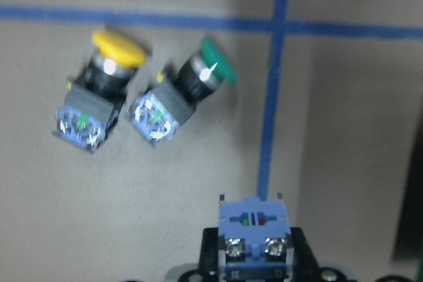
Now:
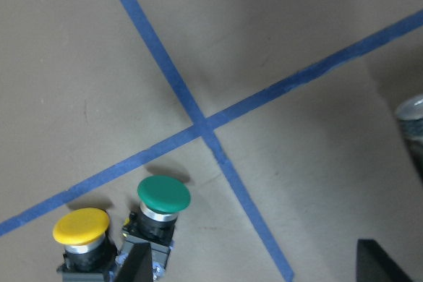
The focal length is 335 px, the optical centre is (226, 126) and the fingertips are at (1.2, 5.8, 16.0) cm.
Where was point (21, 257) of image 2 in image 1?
[19, 53]
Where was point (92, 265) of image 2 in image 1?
[108, 94]
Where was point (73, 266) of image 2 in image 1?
[89, 82]
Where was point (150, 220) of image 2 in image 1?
[195, 77]
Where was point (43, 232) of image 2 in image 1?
[61, 42]
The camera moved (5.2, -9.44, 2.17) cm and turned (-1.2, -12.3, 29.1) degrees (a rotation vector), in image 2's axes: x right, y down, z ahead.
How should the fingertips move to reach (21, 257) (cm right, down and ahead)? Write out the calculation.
Match in image 1: (19, 53)
Lens distortion: small
With the camera's turn undone = (19, 53) rotated by (1.2, 12.3, -29.1) degrees = (96, 136)
Parallax in y = 136 - 257 = -121 px
Pixels from centre = 136 - 126 = 10 px
Depth = (focal length · move down - pixels from centre · move ahead) / parallax = (335 · (-9.44) - 10 · 2.17) / (-121) = (-3162.4 - 21.7) / (-121) = -3184.1 / (-121) = 26.3 cm
Right of the camera ≈ -16.2 cm
Down from the camera ≈ 10.4 cm
Offset = (right, down, depth) - fingertips = (-16.2, 10.4, 26.3) - (1.2, 5.8, 16.0) = (-17.4, 4.6, 10.3) cm
Between the fingers? no
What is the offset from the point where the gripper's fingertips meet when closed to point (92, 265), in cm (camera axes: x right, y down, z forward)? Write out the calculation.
Match in image 1: (108, 94)
Lens distortion: small
With the camera's turn undone = (108, 94) rotated by (1.2, 12.3, -29.1) degrees = (179, 130)
Parallax in y = 130 - 265 = -135 px
Pixels from centre = 130 - 126 = 4 px
Depth = (focal length · move down - pixels from centre · move ahead) / parallax = (335 · (-9.44) - 4 · 2.17) / (-135) = (-3162.4 - 8.68) / (-135) = -3171.08 / (-135) = 23.5 cm
Right of the camera = (x - centre x) · depth / focal length = (92 - 226) · 23.5 / 335 = -9.4 cm
Down from the camera = (y - centre y) · depth / focal length = (265 - 126) · 23.5 / 335 = 9.8 cm
Offset = (right, down, depth) - fingertips = (-9.4, 9.8, 23.5) - (1.2, 5.8, 16.0) = (-10.6, 4.0, 7.5) cm
Between the fingers? no
